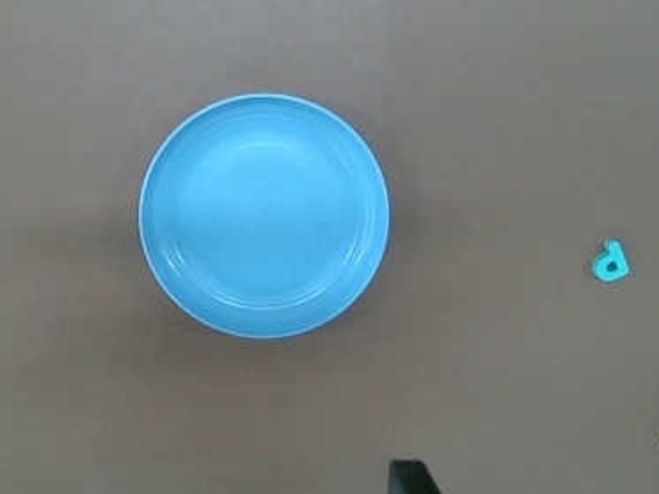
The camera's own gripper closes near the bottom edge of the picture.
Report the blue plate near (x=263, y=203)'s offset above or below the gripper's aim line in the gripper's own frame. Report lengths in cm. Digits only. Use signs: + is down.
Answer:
-3.8
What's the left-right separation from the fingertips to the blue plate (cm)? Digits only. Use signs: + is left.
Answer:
-3.6
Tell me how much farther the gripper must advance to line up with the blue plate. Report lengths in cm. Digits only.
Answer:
39.6
